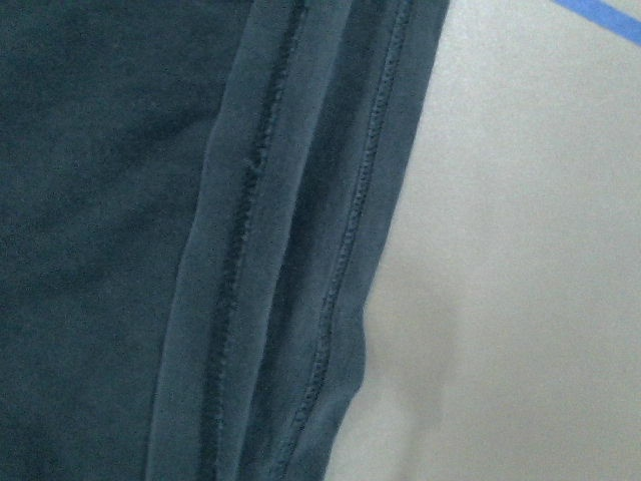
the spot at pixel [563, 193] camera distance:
19.0 cm
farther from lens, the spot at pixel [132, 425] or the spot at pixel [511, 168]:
the spot at pixel [511, 168]
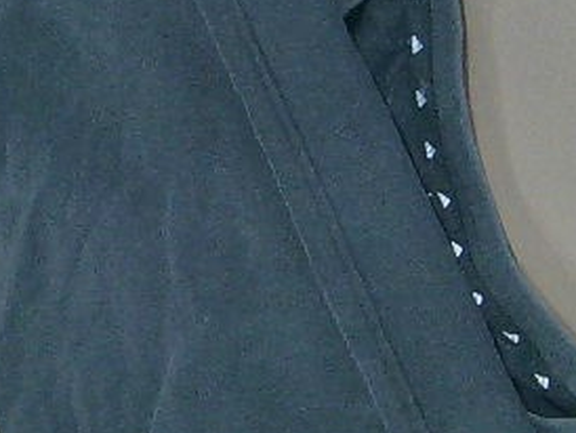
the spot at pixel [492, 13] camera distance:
36.8 cm
